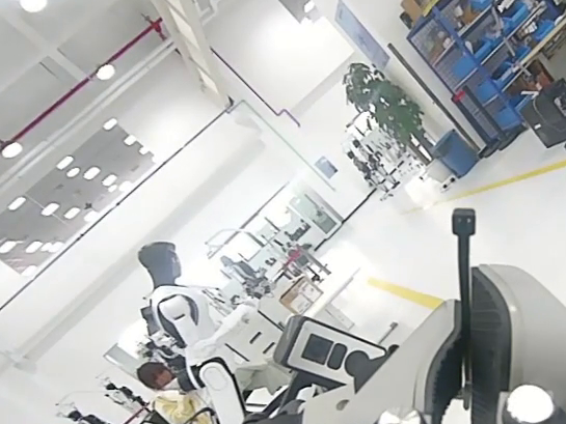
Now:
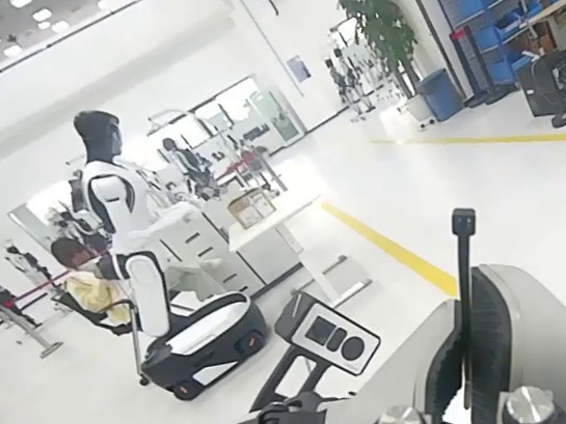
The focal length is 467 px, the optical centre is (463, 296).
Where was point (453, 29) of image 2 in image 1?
[453, 92]
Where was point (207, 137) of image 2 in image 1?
[258, 247]
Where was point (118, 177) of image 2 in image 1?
[181, 296]
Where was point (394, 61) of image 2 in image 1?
[407, 135]
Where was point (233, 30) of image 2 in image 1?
[264, 150]
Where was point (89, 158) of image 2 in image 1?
[155, 284]
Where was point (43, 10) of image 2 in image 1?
[109, 176]
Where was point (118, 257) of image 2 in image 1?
[192, 369]
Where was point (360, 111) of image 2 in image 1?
[387, 189]
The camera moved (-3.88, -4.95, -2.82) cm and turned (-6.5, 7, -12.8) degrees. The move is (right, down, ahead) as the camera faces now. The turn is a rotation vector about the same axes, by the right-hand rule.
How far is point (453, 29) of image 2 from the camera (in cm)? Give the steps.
Same point in image 1: (453, 92)
Lens distortion: small
Corrected for the turn = (453, 92) rotated by (6.5, -7, 12.8) degrees = (448, 21)
Shift in y = 21 - 29 = -8 px, too small to triangulate
Estimated depth ≈ 499.8 cm
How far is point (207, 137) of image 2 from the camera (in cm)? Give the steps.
Same point in image 1: (258, 247)
Lens distortion: small
Corrected for the turn = (258, 247) rotated by (6.5, -7, 12.8) degrees = (204, 133)
Shift in y = 133 - 137 = -4 px, too small to triangulate
Estimated depth ≈ 663.1 cm
